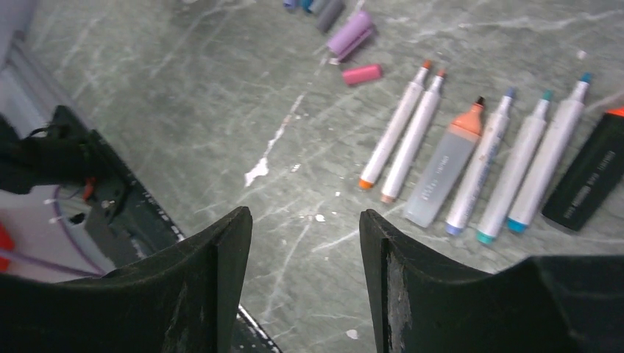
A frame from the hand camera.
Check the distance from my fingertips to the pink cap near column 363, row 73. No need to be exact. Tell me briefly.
approx 160 millimetres

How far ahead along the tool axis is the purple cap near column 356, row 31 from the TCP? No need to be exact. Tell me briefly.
Still 172 millimetres.

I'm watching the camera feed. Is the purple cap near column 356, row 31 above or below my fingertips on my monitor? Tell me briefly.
In the shot, the purple cap near column 356, row 31 is above the fingertips.

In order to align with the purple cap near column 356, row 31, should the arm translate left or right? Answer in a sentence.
I'd say right.

